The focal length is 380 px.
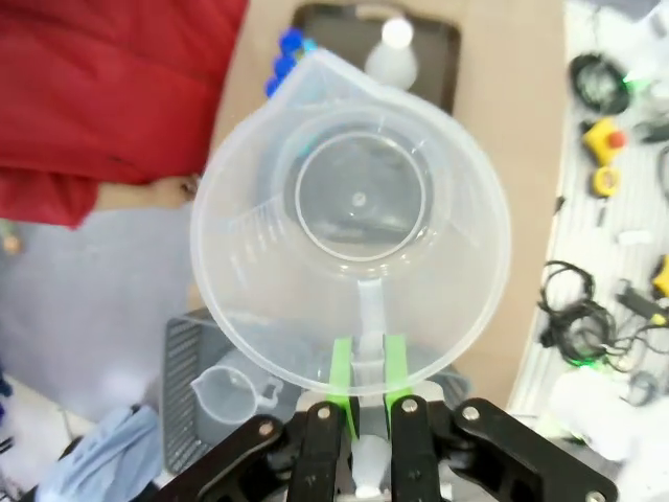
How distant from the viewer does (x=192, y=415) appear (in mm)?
624

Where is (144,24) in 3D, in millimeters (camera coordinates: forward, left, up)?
(415, 271, 328)

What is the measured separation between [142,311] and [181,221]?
1.567 feet

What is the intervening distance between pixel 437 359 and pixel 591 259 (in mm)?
796

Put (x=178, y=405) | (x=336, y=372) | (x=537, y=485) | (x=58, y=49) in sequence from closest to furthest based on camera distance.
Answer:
(x=537, y=485)
(x=336, y=372)
(x=58, y=49)
(x=178, y=405)

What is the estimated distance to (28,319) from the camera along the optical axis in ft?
5.615

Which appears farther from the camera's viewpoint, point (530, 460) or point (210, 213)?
point (210, 213)

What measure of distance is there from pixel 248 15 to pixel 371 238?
603mm

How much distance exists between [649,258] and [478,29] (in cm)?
65.6

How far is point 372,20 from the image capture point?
564mm

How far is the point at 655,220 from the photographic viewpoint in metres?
0.679

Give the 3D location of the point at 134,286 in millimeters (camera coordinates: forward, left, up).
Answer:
(1618, 959, -136)

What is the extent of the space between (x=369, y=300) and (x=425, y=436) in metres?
0.083

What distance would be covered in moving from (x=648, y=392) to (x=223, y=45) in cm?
126.9

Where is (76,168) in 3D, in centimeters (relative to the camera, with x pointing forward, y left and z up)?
(45.1, 37.9, 12.9)

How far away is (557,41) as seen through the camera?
21.33 inches

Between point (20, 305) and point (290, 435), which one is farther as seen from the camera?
point (20, 305)

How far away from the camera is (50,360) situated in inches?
67.68

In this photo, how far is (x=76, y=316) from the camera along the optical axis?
1.667m

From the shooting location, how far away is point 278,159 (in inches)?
5.65

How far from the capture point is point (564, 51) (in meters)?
0.543

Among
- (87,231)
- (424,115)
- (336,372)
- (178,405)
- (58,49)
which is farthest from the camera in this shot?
(87,231)
